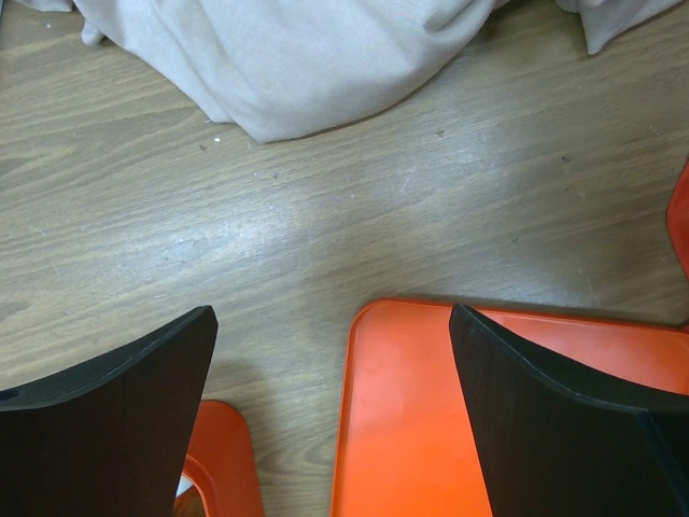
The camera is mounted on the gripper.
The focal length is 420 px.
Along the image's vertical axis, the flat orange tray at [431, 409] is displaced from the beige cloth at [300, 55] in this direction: down.
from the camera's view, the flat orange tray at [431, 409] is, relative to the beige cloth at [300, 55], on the right.
